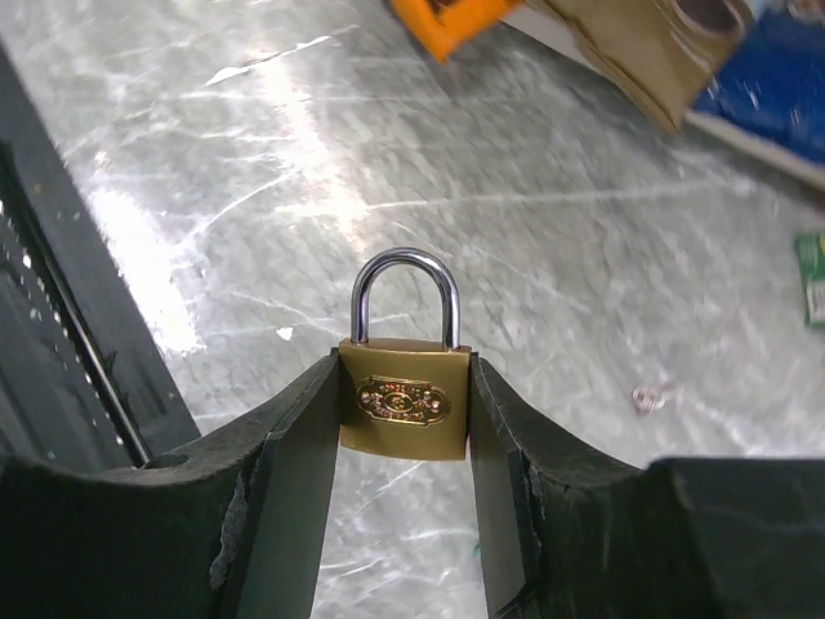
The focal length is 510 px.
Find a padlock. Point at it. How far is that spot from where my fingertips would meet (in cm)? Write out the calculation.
Where the fingertips would meet: at (403, 369), depth ≈ 14.9 cm
Padlock: at (405, 390), depth ≈ 13.6 cm
Ahead = object depth − fingertip depth = 13.6 − 14.9 = -1.3 cm
Right of the fingertips ≈ 0.1 cm
Down from the fingertips ≈ 0.4 cm
Total distance = √(ahead² + right² + down²) = √((-1.3)² + 0.1² + 0.4²) = 1.4 cm
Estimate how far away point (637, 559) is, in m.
0.034
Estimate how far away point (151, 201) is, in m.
0.319
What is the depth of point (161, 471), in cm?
6.8
